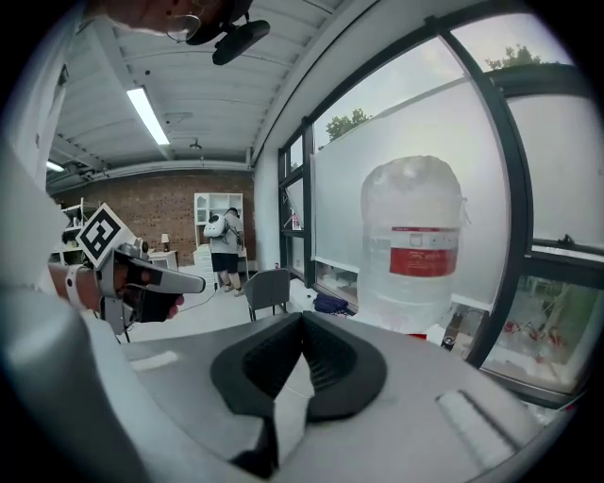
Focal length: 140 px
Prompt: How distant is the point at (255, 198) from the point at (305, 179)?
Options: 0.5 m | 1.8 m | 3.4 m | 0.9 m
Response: 1.8 m

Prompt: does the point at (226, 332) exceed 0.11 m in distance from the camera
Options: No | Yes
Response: No

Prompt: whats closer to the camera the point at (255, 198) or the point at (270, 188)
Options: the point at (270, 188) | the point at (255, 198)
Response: the point at (270, 188)

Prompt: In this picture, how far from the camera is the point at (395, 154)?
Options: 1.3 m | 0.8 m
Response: 0.8 m

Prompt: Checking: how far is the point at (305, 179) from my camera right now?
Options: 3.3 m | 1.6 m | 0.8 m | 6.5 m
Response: 1.6 m

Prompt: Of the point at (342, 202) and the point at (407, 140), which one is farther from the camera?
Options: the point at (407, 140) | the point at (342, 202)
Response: the point at (342, 202)

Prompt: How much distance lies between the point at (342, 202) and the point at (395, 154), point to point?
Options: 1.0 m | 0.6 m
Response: 0.6 m

